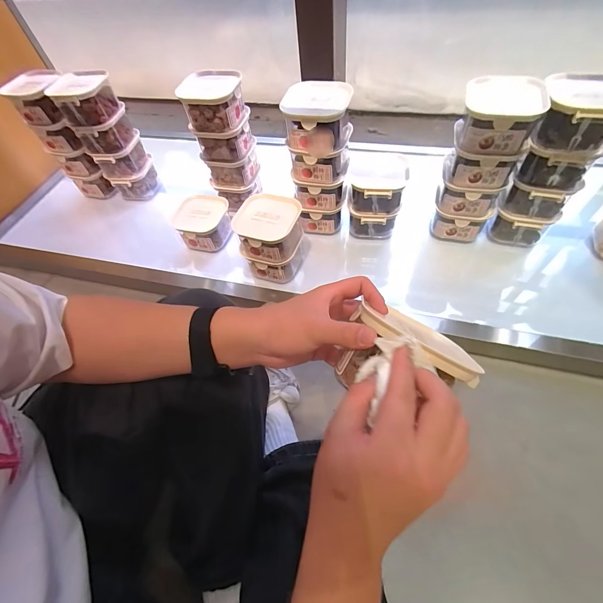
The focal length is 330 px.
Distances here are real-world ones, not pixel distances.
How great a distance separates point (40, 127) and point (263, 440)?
0.825 m

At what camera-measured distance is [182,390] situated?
0.384 metres

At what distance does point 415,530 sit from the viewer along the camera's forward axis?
0.468 metres

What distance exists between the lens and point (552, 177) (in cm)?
54.5

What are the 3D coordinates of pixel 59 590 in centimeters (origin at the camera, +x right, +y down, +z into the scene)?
(-21.1, 25.3, 28.5)

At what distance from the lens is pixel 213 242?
2.362 feet

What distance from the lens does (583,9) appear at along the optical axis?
4.040 feet

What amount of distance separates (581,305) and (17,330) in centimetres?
89.7

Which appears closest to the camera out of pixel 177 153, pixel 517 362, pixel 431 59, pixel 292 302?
pixel 292 302

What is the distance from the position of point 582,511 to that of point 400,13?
72.56 inches

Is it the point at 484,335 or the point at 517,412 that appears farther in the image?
the point at 484,335

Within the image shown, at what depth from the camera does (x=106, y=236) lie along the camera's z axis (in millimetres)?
897

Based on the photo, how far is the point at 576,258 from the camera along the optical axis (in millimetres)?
709

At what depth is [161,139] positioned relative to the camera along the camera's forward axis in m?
1.040

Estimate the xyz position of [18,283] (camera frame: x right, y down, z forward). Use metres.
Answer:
(-0.273, -0.018, 0.315)

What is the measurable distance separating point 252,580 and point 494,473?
37.2 centimetres

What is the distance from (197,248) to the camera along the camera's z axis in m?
0.742

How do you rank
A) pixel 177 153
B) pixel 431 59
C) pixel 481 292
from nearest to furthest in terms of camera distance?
pixel 481 292
pixel 177 153
pixel 431 59

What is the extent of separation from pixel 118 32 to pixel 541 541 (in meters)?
1.784

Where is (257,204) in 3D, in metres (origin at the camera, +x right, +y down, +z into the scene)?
(-0.084, -0.184, 0.619)

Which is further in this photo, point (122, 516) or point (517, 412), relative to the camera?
point (517, 412)

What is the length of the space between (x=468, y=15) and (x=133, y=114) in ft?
4.775

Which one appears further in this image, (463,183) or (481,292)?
(481,292)
